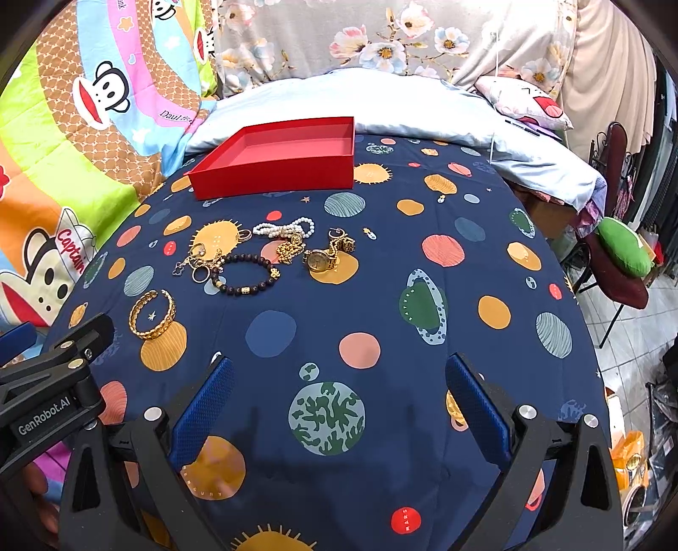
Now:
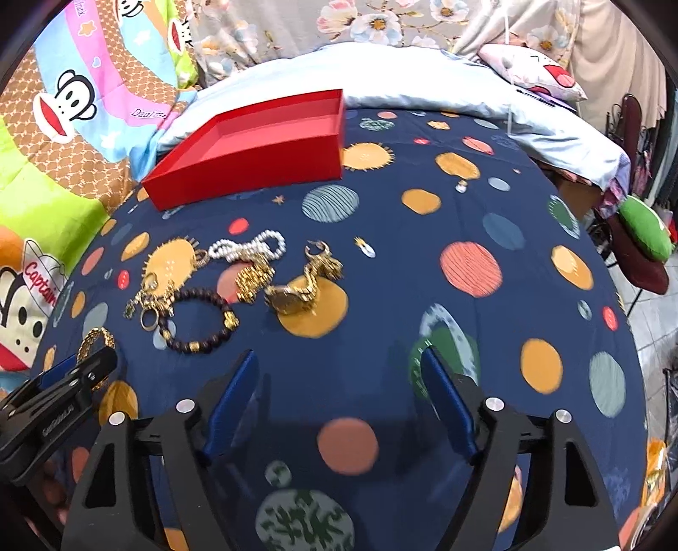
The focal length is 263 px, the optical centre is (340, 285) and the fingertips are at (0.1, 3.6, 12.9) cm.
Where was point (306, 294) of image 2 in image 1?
[333, 257]
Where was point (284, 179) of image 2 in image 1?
[307, 185]
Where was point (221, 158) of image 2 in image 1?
[254, 164]
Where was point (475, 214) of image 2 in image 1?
[449, 217]
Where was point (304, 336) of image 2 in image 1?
[328, 283]
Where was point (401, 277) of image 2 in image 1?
[394, 253]
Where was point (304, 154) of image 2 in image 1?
[324, 168]
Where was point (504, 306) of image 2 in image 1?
[466, 274]
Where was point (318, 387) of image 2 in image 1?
[339, 314]
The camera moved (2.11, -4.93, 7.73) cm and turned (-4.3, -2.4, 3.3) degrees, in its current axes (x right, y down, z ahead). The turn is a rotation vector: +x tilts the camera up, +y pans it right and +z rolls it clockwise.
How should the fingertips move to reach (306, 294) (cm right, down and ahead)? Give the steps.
Match in image 1: (333, 257)
Lens distortion: small
With the camera's turn undone = (333, 257) rotated by (4.3, 2.4, -3.3) degrees = (342, 237)
Disparity in y = 237 - 294 = -57 px
Pixels from centre = 237 - 285 = -48 px
Depth = (focal length × move down - pixels from centre × move ahead) / disparity = (263 × (-4.93) - (-48) × 7.73) / (-57) = (-1296.59 - (-371.04)) / (-57) = -925.55 / (-57) = 16.2 cm
Right of the camera = (x - centre x) × depth / focal length = (306 - 340) × 16.2 / 263 = -2.1 cm
Down from the camera = (y - centre y) × depth / focal length = (294 - 285) × 16.2 / 263 = 0.6 cm
Offset = (right, down, depth) - fingertips = (-2.1, 0.6, 16.2) - (0.1, 3.6, 12.9) = (-2.2, -3.0, 3.3) cm
Between the fingers? no
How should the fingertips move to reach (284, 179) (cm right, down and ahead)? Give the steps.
Match in image 1: (307, 185)
Lens distortion: too large to triangulate
Depth by eye ≈ 24.3 cm
Right of the camera ≈ -5.6 cm
Down from the camera ≈ -10.6 cm
Offset = (right, down, depth) - fingertips = (-5.6, -10.6, 24.3) - (0.1, 3.6, 12.9) = (-5.7, -14.2, 11.4) cm
Between the fingers? no
